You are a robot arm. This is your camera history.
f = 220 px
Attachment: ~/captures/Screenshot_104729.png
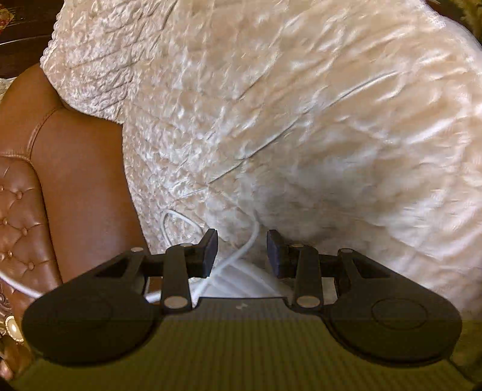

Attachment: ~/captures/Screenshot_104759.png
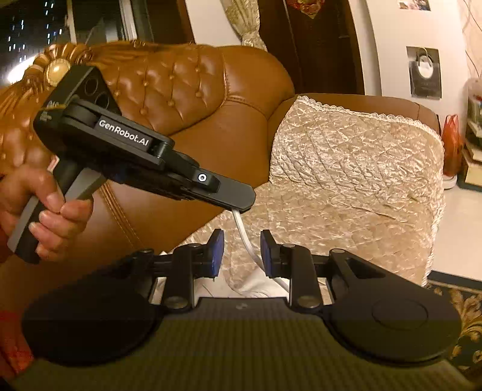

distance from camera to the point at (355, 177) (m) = 0.553
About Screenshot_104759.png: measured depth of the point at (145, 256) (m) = 0.080
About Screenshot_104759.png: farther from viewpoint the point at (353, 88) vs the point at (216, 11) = point at (353, 88)
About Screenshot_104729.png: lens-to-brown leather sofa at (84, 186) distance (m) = 0.417
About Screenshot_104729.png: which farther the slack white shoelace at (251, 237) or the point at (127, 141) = point at (127, 141)
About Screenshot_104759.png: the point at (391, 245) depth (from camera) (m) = 0.376
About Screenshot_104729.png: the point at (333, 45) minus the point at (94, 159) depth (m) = -0.336
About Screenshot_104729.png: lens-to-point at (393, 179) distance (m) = 0.092
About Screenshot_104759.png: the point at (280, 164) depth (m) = 0.707
